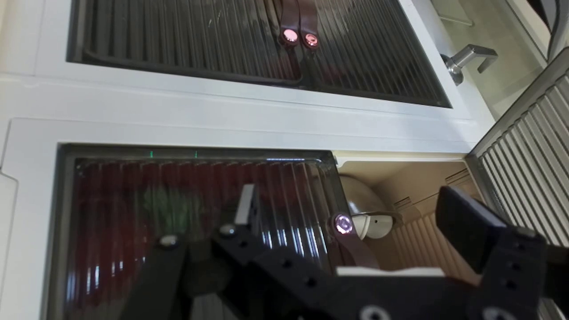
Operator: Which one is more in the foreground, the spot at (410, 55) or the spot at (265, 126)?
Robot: The spot at (265, 126).
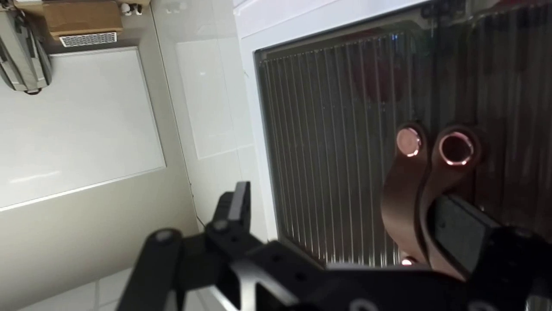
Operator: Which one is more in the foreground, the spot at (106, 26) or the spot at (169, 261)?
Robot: The spot at (169, 261).
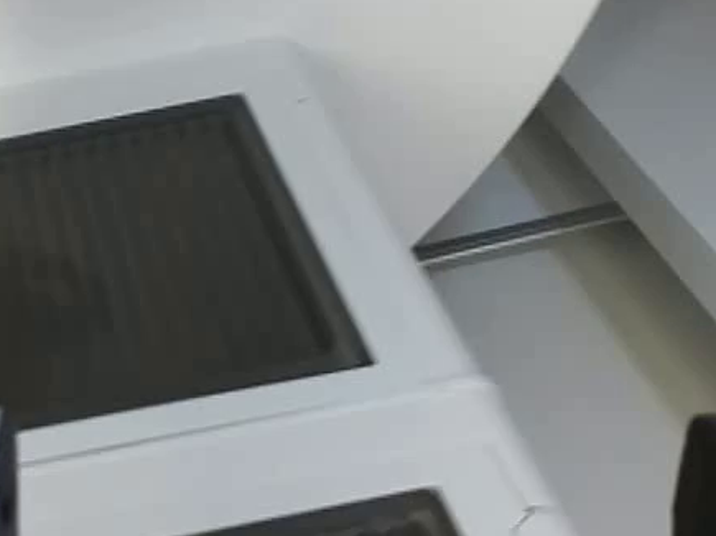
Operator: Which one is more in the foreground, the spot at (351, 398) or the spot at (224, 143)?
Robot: The spot at (351, 398).
